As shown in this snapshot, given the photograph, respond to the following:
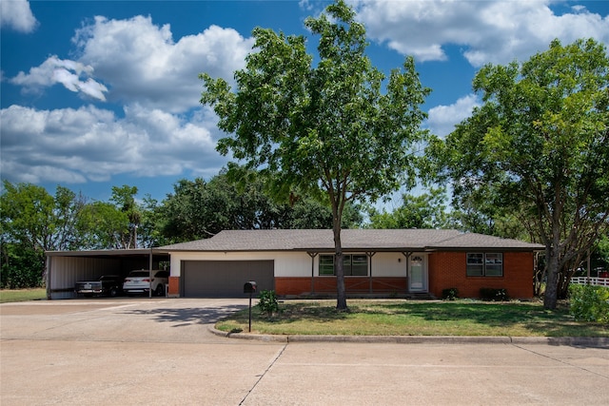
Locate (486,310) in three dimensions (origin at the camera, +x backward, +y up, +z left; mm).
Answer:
(-19156, -4091, -6932)

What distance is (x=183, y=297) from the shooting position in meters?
28.5

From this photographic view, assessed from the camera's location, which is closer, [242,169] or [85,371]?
[85,371]

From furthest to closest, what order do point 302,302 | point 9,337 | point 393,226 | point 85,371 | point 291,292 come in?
point 393,226 > point 291,292 > point 302,302 > point 9,337 > point 85,371

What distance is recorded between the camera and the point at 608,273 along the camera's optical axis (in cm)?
5203

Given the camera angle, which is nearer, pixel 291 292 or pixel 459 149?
pixel 459 149

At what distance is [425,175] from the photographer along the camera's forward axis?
18781mm

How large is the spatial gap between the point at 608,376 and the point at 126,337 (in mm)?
11183

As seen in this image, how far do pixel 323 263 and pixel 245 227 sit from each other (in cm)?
1796

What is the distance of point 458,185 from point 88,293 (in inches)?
871

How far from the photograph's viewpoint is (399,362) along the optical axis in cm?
992

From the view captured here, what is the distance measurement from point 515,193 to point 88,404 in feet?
60.6

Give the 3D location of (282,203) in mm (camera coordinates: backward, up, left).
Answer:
(-20781, 0, 923)

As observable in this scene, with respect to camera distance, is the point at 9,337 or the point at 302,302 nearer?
the point at 9,337

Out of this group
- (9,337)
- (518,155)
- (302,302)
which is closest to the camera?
(9,337)

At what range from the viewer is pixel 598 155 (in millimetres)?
17625

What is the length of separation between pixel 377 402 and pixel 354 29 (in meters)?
13.9

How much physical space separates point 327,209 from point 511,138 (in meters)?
26.7

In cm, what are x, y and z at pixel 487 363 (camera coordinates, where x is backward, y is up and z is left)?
(-986, -315, -359)

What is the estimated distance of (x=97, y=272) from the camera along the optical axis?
1362 inches

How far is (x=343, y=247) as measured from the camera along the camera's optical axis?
86.9 ft

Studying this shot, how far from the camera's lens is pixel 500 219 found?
40.7 meters

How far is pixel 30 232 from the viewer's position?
43.6m
